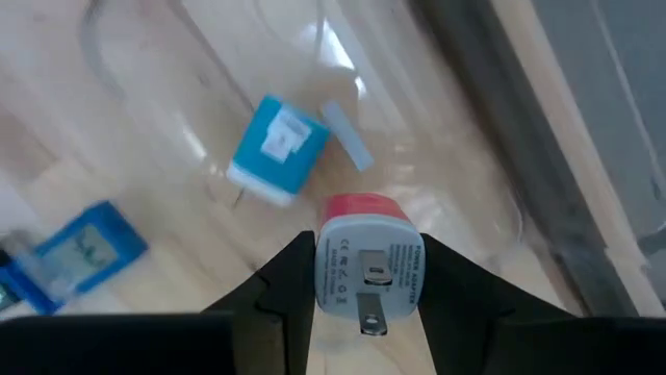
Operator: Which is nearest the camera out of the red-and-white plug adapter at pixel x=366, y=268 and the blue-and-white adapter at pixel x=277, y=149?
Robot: The red-and-white plug adapter
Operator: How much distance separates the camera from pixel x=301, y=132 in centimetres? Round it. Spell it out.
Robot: Fourteen centimetres
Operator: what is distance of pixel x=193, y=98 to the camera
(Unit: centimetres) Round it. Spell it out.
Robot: Seventeen centimetres
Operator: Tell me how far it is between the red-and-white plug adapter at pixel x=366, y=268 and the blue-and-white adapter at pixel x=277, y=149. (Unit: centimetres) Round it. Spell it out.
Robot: Seven centimetres
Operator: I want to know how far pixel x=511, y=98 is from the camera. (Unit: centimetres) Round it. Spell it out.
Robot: Seventeen centimetres
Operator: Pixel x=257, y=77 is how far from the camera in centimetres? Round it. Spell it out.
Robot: Seventeen centimetres
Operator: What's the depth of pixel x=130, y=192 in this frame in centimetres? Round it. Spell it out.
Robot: Eighteen centimetres
